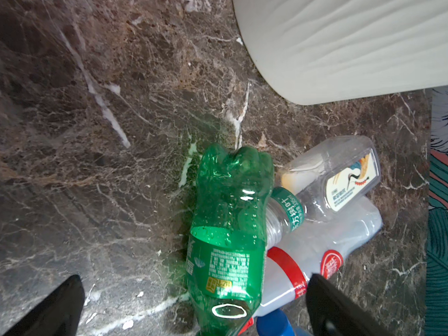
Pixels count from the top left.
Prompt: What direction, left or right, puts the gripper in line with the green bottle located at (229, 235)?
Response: Right.

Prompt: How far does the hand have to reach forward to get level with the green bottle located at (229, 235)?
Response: 0.056 m.

